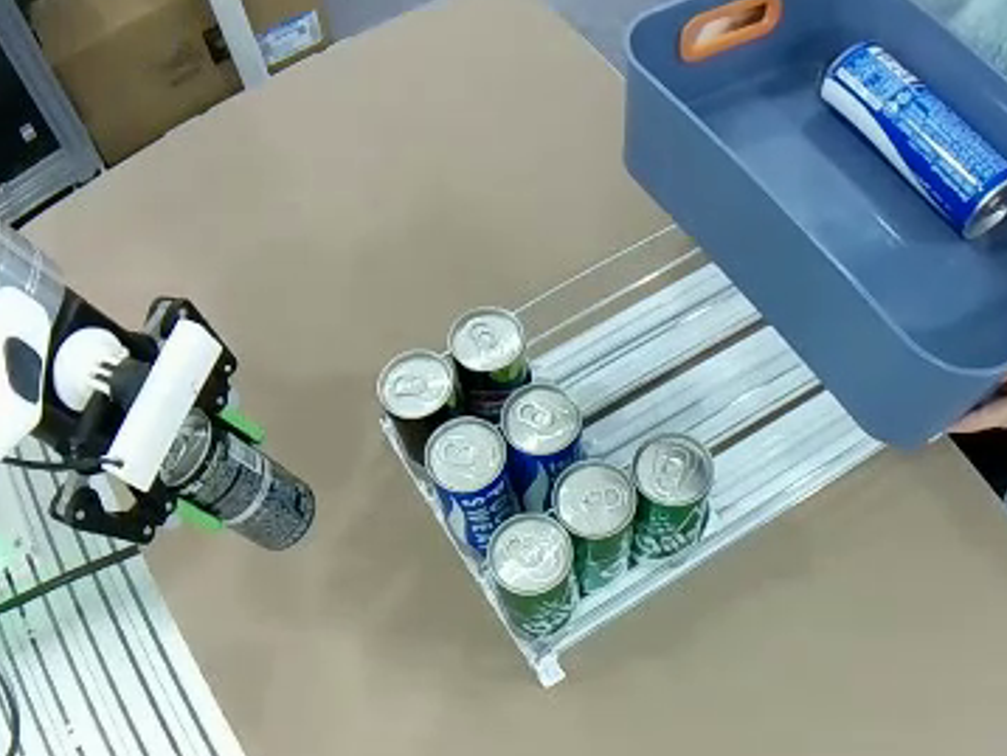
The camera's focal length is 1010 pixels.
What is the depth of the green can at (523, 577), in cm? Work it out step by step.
Actual size ≈ 4.7 cm
Edge pixels: (493, 581), (571, 572)
Apparent size = √((571 − 493)² + (581 − 572)²) = 79 px
Depth = focal length × actual size / apparent size = 1010 × 4.7 / 79 = 60.1 cm
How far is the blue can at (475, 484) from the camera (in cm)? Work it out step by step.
Actual size ≈ 4.2 cm
Edge pixels: (439, 497), (503, 475)
Apparent size = √((503 − 439)² + (497 − 475)²) = 68 px
Depth = focal length × actual size / apparent size = 1010 × 4.2 / 68 = 62.4 cm
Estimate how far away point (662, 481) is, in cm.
62.6
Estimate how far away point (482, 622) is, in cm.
73.7
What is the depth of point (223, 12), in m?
1.72
